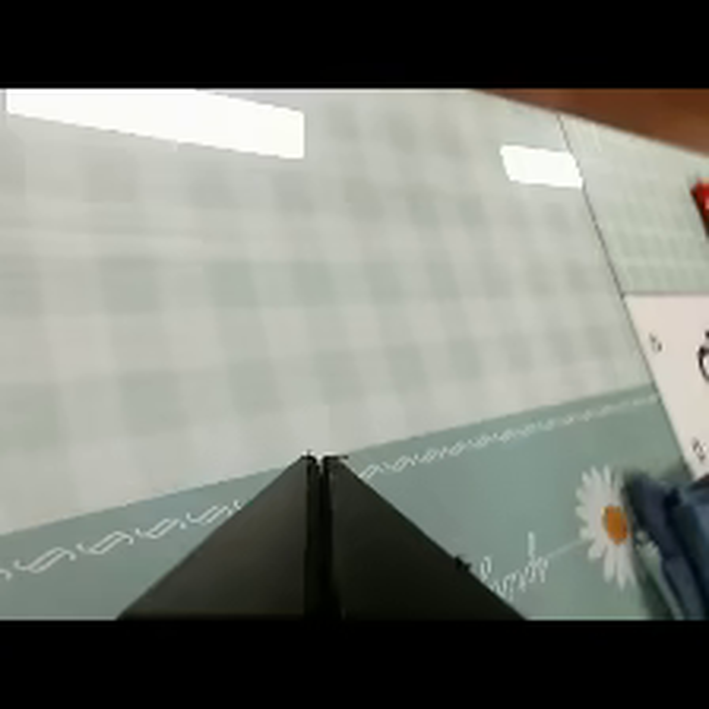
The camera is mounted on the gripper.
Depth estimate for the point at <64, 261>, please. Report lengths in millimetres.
around 461 millimetres
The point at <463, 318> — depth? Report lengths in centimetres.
around 68.8 centimetres
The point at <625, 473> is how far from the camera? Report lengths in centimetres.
around 77.0 centimetres
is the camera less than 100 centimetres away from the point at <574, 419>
yes
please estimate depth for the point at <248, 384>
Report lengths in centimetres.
around 51.9 centimetres
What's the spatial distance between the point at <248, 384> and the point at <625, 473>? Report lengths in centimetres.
around 44.5 centimetres
